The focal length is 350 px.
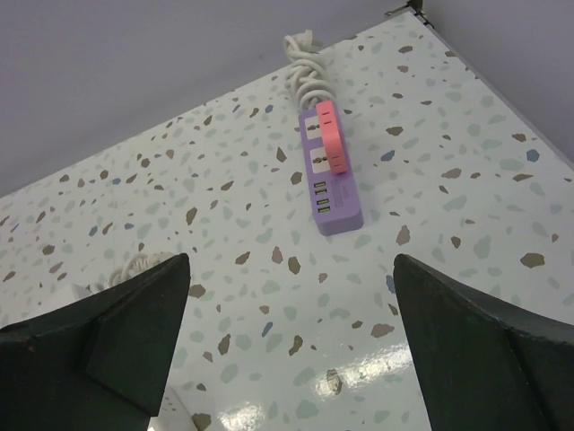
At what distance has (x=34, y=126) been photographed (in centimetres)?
52.9

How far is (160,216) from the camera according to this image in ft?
1.50

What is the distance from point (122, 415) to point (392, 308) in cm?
27.1

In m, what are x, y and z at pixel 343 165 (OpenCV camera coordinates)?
(0.049, -0.055, 0.355)

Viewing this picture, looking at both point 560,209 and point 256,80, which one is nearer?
point 560,209

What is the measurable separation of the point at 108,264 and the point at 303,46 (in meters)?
0.38

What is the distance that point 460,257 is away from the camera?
33.1 centimetres

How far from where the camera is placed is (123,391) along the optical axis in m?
0.09

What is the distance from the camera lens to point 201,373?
0.34 meters

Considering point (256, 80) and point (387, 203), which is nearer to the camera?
point (387, 203)

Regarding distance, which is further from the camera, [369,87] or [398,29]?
[398,29]

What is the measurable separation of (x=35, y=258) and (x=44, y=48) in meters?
0.28

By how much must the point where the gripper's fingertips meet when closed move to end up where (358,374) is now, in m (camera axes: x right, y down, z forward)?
(0.057, 0.116, 0.156)

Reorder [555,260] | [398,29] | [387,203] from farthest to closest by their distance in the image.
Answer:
[398,29] > [387,203] > [555,260]

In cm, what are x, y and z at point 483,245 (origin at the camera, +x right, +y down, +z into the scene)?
(17.9, 2.3, 33.1)

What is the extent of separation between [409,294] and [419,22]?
1.671 feet

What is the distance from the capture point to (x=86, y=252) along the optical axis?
1.512ft

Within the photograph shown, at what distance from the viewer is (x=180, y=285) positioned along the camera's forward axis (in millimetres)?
138

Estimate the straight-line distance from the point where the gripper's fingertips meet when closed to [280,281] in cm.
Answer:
22.4

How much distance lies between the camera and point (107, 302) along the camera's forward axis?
0.306ft

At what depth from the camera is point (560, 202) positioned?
0.33 m

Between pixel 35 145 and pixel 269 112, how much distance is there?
0.38 meters

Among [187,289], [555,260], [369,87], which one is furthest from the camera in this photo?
[369,87]

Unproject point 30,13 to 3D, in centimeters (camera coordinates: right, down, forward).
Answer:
(-31.5, -24.7, 41.7)

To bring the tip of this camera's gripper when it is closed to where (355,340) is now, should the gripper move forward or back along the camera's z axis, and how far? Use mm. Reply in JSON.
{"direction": "forward", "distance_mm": 171}

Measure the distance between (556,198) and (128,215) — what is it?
1.624 ft

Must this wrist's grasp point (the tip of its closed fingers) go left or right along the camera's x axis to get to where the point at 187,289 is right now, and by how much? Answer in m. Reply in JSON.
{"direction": "left", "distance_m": 0.043}
